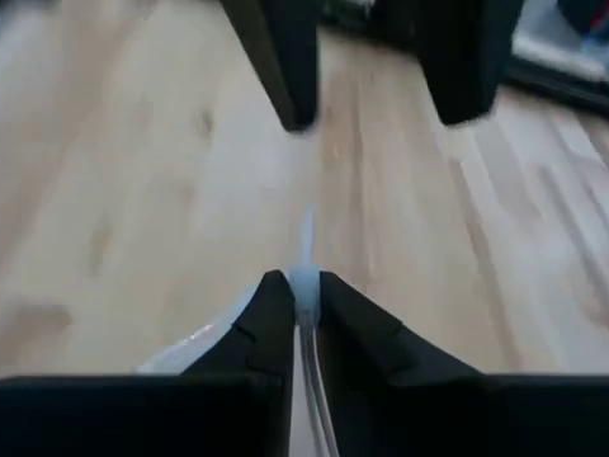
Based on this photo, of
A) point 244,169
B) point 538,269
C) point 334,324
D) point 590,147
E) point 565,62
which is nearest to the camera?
point 334,324

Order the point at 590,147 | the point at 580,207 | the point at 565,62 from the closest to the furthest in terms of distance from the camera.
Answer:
the point at 580,207 → the point at 590,147 → the point at 565,62

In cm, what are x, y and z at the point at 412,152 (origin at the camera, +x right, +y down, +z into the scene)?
(9.9, -7.0, 39.1)

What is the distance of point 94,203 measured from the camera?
245 millimetres

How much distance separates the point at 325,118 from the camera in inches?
14.88

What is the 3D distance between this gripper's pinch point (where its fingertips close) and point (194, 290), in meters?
0.14

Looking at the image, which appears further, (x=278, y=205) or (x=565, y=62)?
(x=565, y=62)

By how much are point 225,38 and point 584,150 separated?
1.388 ft

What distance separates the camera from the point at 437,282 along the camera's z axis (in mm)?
306

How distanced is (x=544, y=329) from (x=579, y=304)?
5.3cm

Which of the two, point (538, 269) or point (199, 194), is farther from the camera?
point (538, 269)

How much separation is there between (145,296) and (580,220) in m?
0.40

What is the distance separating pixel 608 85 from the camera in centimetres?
59.9

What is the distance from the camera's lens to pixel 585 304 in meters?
0.35

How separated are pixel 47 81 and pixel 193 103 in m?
0.11

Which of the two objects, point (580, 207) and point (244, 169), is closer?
point (244, 169)

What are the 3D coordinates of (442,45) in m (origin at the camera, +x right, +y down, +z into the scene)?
(0.032, -0.042, 0.098)

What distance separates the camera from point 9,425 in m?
0.03

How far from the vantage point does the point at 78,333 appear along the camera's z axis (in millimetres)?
198

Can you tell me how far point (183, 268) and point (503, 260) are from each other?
25.2 cm

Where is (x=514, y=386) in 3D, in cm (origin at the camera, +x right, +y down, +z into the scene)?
(1.8, 1.4, 3.7)

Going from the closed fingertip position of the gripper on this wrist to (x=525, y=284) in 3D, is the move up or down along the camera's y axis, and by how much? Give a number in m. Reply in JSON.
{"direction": "down", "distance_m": 0.026}

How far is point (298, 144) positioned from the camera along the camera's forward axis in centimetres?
34.5

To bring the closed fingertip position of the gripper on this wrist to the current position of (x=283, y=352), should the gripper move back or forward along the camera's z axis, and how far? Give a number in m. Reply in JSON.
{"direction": "back", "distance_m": 0.043}

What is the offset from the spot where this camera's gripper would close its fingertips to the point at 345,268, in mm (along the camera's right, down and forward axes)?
(27, 9, 175)

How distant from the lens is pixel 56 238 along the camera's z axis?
0.22 meters

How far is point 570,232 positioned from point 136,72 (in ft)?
1.34
